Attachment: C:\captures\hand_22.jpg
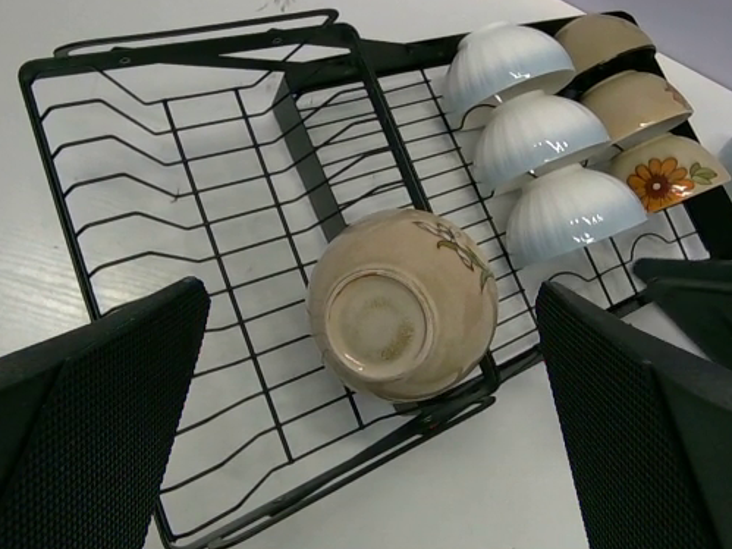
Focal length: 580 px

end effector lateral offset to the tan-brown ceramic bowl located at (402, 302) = Right: 1.0 cm
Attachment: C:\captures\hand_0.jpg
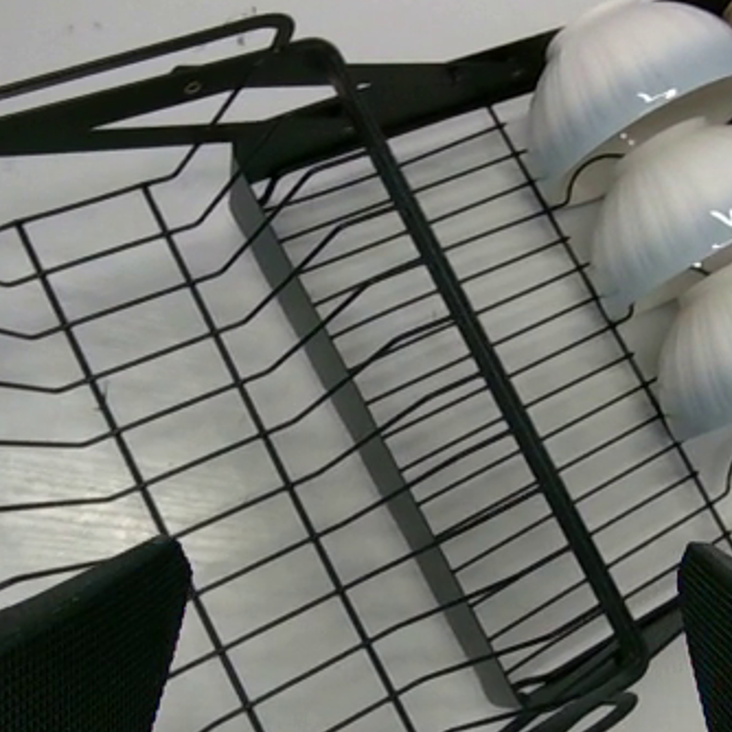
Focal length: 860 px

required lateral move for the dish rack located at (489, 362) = Right
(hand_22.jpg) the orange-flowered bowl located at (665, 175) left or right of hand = Right
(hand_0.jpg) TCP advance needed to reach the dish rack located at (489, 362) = 14.5 cm
